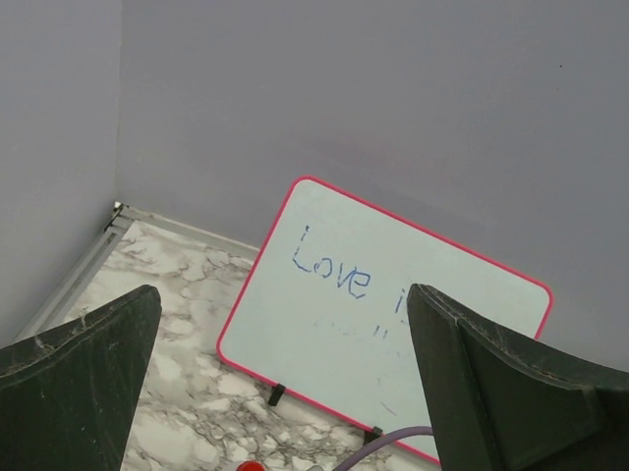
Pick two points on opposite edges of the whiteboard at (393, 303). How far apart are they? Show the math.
True size ≈ 29.5 cm
Opposite edges: (341, 416), (427, 232)
Size in the image = √((427 − 341)² + (416 − 232)²) = 203 px
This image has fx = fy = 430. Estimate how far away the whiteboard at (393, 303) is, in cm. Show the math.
Depth = focal length × true size ÷ size in the image = 430 × 29.5 ÷ 203 = 62.5 cm
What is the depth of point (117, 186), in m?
0.78
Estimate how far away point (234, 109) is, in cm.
65.4
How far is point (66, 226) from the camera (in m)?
0.64
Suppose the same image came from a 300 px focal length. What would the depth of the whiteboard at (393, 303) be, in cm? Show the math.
Depth = focal length × true size ÷ size in the image = 300 × 29.5 ÷ 203 = 43.6 cm
